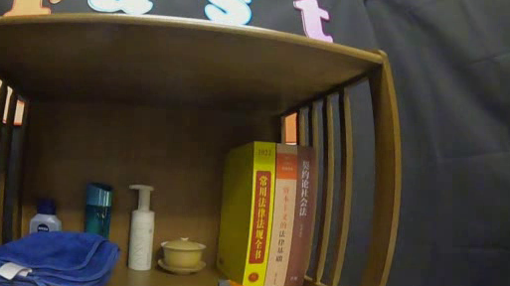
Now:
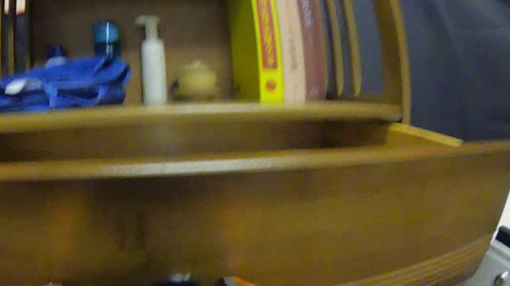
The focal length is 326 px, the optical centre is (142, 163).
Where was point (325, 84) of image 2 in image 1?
[305, 270]
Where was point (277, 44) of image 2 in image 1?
[268, 237]
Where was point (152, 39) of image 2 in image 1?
[144, 209]
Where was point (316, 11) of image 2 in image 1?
[314, 194]
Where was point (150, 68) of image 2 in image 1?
[138, 239]
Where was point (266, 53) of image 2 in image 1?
[255, 247]
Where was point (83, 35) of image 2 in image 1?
[74, 187]
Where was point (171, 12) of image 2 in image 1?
[167, 171]
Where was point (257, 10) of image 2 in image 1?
[256, 201]
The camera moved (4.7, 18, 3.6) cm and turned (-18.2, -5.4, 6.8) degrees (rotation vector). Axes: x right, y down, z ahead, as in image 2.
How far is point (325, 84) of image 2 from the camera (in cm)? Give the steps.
In image 1: (305, 270)
Lens distortion: too large to triangulate
Estimated depth ~ 49.6 cm
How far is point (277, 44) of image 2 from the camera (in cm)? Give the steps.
In image 1: (268, 237)
Lens distortion: too large to triangulate
Estimated depth ~ 48.7 cm
